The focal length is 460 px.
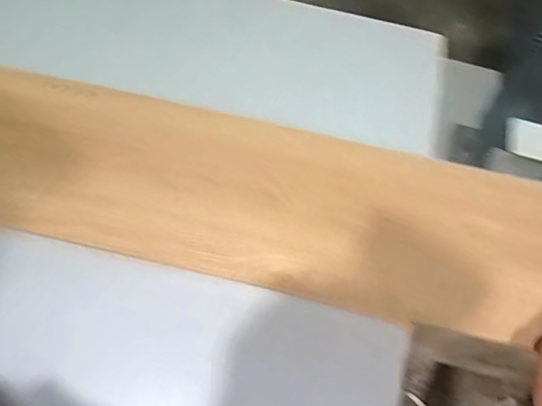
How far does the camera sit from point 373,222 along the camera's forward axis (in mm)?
441

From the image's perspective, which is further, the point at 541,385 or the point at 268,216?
the point at 268,216

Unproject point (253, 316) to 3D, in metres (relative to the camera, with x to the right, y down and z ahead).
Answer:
(-0.018, 0.124, 0.514)

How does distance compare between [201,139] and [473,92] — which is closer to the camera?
[201,139]

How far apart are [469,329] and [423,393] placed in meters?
0.968

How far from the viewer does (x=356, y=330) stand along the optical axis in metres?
0.512

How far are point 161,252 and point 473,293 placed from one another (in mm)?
294

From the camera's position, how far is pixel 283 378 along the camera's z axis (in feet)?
1.645

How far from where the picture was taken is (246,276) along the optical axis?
43.3 centimetres

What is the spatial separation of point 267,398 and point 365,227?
213mm

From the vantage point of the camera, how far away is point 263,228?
44.8cm

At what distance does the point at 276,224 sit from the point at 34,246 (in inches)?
10.81

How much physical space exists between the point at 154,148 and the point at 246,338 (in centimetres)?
22.7

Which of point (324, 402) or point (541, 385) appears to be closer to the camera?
point (541, 385)

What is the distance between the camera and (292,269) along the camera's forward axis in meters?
0.435

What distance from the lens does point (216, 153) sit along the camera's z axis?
1.522 feet

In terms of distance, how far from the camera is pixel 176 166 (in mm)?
456

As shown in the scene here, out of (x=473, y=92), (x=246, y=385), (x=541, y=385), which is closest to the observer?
(x=541, y=385)

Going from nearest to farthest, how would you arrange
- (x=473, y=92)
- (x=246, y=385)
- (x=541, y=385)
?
(x=541, y=385)
(x=246, y=385)
(x=473, y=92)

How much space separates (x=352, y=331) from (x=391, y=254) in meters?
0.125

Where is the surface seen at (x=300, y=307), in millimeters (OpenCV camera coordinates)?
(34, 115, 516)

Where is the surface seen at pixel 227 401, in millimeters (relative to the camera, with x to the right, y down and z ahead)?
(-44, 206, 490)

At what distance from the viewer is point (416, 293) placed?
42.2 cm
